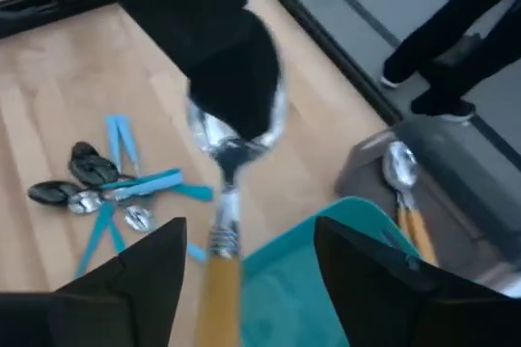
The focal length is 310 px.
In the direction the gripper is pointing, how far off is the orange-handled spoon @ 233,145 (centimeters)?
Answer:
About 3.2 cm.
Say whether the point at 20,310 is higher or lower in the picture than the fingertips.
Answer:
In the picture, the point at 20,310 appears lower than the fingertips.
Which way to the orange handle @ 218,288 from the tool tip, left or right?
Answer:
The answer is left.
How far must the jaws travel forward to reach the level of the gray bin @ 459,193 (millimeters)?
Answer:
Something like 294 mm.
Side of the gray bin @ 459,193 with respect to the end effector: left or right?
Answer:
From what I can see, right.
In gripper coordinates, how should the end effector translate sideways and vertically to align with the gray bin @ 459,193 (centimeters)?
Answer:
Move 31.7 cm right and 11.5 cm down.
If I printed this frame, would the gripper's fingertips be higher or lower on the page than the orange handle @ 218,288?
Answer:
The gripper's fingertips are higher in the frame.
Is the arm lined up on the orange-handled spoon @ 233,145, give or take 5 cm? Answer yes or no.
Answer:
Yes.
